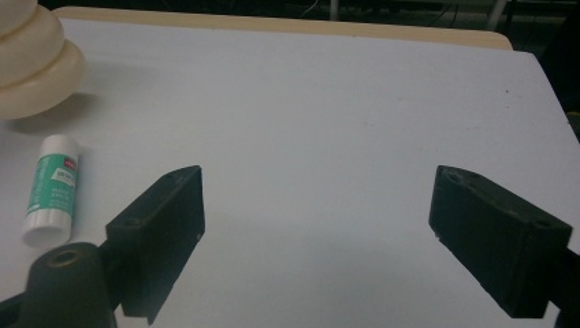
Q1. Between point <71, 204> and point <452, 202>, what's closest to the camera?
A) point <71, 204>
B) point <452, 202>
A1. B

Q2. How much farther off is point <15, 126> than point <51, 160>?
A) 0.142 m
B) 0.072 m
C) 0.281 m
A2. B

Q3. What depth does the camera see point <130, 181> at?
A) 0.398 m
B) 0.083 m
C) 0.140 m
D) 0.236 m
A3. D

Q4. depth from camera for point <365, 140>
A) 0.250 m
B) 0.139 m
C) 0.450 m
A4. A

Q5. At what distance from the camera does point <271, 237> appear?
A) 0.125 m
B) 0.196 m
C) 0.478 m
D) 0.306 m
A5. B

